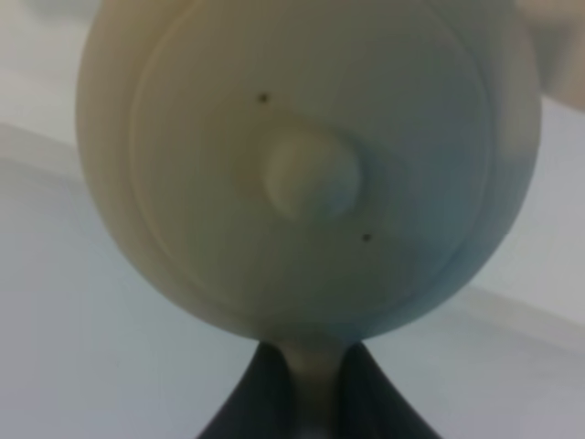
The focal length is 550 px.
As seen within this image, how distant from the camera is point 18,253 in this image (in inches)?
12.30

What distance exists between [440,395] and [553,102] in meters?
0.237

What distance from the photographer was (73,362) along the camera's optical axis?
13.15 inches

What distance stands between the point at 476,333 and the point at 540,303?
0.045 meters

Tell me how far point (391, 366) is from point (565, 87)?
0.739ft

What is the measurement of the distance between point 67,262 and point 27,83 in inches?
4.20

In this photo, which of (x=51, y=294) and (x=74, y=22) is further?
(x=51, y=294)

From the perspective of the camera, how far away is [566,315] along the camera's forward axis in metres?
0.348

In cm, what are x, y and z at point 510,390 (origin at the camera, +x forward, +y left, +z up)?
(37.8, -14.7, -11.7)

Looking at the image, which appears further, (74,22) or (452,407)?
(452,407)

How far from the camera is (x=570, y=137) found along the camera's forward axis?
0.228 metres

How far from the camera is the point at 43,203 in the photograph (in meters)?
0.309

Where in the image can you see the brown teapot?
(311,165)

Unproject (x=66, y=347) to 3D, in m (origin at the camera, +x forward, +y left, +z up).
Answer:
(0.331, 0.133, -0.076)

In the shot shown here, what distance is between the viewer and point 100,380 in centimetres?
34.1

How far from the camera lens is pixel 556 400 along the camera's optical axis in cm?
36.9

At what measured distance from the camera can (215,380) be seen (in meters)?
0.349

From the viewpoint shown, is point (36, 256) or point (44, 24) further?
point (36, 256)
